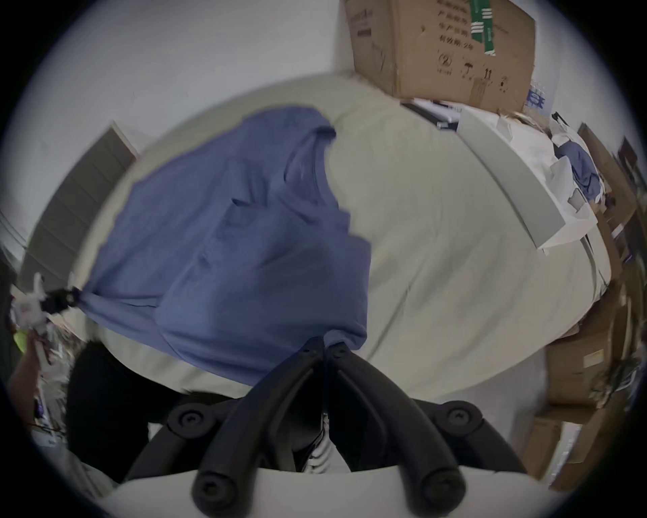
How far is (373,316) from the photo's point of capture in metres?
0.155

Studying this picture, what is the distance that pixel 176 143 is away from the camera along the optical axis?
51.9 cm

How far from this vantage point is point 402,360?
13.5 cm

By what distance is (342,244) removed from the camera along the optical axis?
0.614 ft

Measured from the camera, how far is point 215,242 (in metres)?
0.212

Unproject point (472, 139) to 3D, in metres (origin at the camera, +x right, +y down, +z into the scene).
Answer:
(0.271, -0.216, 0.231)

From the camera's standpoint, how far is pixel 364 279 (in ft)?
0.556

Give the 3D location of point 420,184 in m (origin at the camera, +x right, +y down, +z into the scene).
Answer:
(0.125, -0.096, 0.215)

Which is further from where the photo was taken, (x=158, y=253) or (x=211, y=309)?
(x=158, y=253)

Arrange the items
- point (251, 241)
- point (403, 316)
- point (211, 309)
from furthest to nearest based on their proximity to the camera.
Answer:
point (251, 241) → point (211, 309) → point (403, 316)

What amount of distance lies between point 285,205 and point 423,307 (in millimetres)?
184

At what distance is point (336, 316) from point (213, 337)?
123 mm

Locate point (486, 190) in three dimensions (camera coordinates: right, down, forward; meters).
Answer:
(0.234, -0.100, 0.198)

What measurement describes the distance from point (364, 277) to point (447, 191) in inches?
6.48

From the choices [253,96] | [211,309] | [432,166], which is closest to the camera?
[211,309]

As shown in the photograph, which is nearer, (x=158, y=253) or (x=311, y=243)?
(x=311, y=243)

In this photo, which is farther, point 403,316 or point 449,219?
point 449,219

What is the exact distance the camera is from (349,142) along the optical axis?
0.910 feet

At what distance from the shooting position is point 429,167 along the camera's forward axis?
0.229m

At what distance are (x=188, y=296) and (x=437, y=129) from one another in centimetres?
49.4

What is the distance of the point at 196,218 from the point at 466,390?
0.384 metres

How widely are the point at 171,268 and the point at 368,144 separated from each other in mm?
347

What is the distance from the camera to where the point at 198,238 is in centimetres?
22.1
